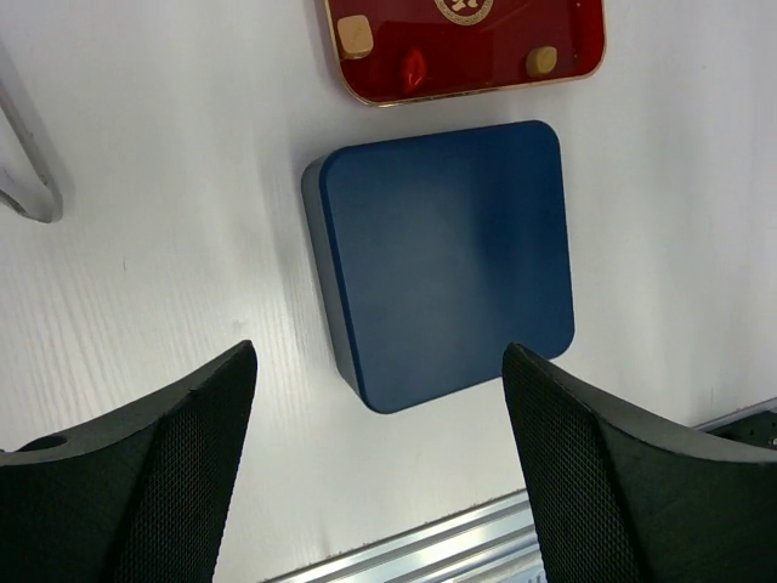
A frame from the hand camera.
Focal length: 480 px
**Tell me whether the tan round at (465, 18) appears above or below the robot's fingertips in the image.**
The tan round at (465, 18) appears above the robot's fingertips in the image.

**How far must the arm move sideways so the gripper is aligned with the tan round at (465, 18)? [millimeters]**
Around 66 millimeters to the right.

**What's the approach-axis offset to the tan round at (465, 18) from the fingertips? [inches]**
The tan round at (465, 18) is 12.7 inches ahead.

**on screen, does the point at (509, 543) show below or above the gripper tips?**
The point at (509, 543) appears below the gripper tips in the frame.

